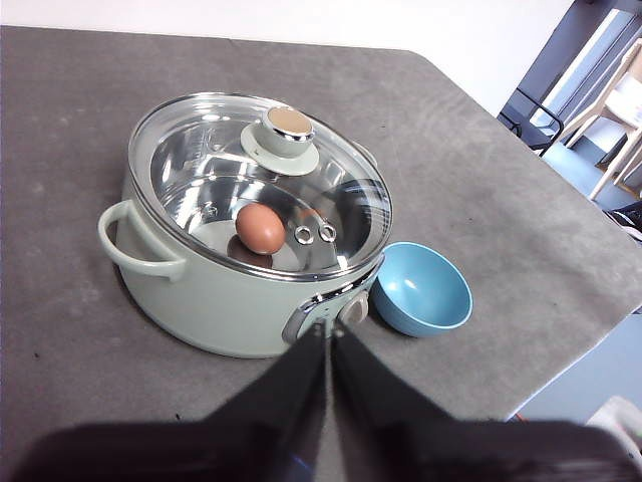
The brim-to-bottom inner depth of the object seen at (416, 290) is 5 cm.
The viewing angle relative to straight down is 48 degrees.
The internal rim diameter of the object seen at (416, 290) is 12 cm.
